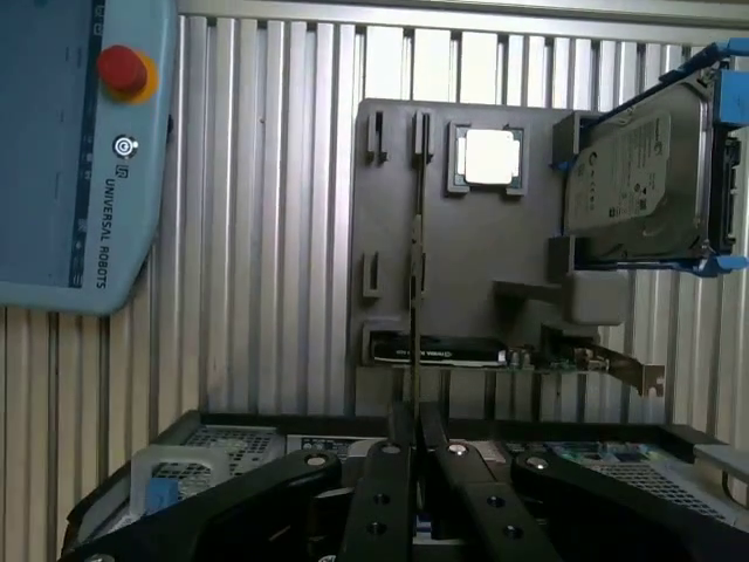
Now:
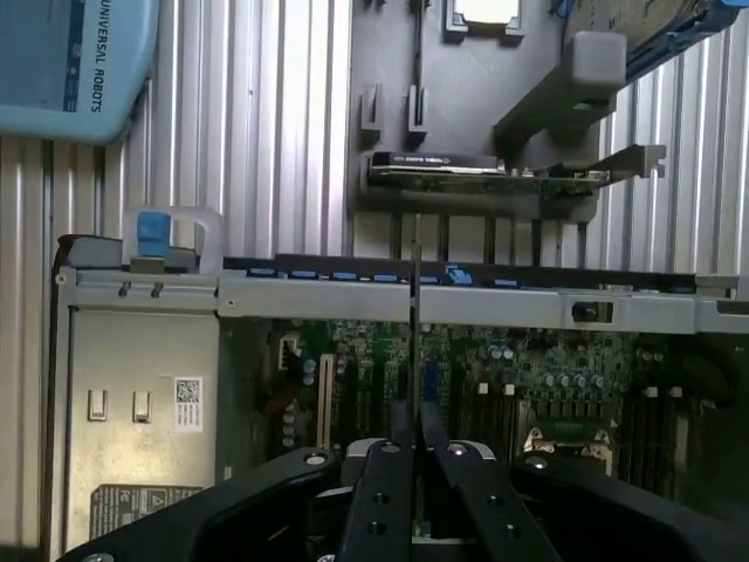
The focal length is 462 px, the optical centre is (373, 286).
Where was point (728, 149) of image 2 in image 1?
[727, 294]
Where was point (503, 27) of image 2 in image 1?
[504, 187]
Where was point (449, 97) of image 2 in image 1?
[451, 254]
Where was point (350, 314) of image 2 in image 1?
out of view
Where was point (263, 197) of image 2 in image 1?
[266, 353]
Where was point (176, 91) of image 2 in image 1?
[179, 249]
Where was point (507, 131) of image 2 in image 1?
[507, 293]
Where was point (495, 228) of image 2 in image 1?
[496, 379]
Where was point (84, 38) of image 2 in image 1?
[90, 216]
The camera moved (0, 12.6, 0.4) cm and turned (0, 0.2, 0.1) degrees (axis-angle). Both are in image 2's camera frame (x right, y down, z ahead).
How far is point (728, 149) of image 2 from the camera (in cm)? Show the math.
In image 1: (727, 294)
Lens distortion: small
Corrected for the turn = (727, 294) rotated by (0, -0.2, -0.1) degrees = (724, 293)
Shift in y = 293 - 149 = 144 px
Pixels from centre = 293 - 286 = 7 px
Depth = (focal length * move down - pixels from centre * move ahead) / shift = (462 * 12.6 - 7 * 0.4) / 144 = (5821.2 - 2.8) / 144 = 5818.4 / 144 = 40.4 cm
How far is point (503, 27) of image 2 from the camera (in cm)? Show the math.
In image 1: (504, 187)
Lens distortion: small
Corrected for the turn = (504, 187) rotated by (0, -0.2, -0.1) degrees = (502, 187)
Shift in y = 187 - 27 = 160 px
Pixels from centre = 187 - 286 = -99 px
Depth = (focal length * move down - pixels from centre * move ahead) / shift = (462 * 12.6 - (-99) * 0.4) / 160 = (5821.2 - (-39.6)) / 160 = 5860.8 / 160 = 36.6 cm
